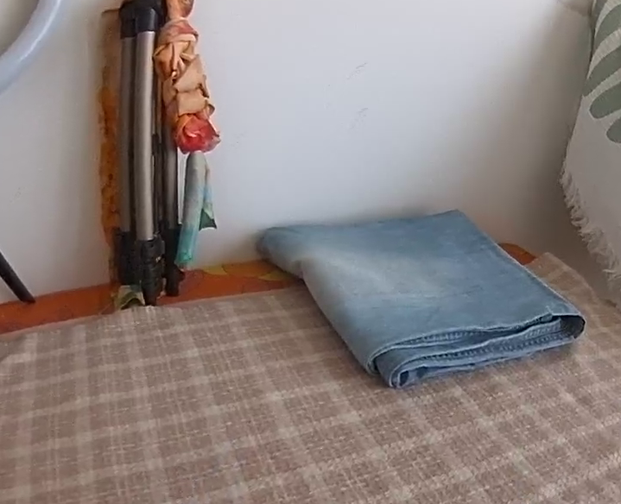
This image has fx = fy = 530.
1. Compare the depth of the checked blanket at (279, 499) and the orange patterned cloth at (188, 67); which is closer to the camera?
The checked blanket.
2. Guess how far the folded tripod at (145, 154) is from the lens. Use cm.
46.1 centimetres.
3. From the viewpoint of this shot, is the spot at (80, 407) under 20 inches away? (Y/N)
Y.
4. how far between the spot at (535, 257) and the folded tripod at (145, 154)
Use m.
0.548 metres.
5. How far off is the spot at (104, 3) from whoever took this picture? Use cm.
45.3 centimetres.
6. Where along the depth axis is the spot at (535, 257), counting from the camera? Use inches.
28.6 inches.
